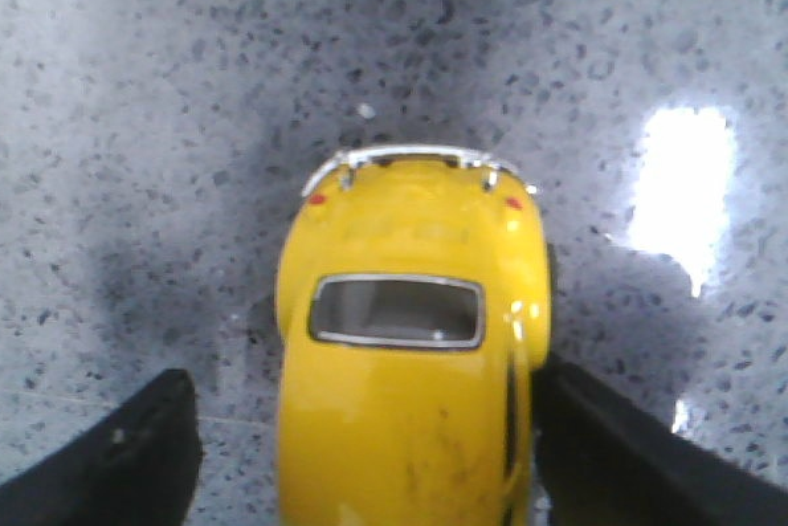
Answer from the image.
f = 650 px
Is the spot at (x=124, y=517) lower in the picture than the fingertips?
yes
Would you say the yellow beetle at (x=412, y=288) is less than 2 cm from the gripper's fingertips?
no
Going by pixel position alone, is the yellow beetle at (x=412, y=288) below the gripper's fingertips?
no
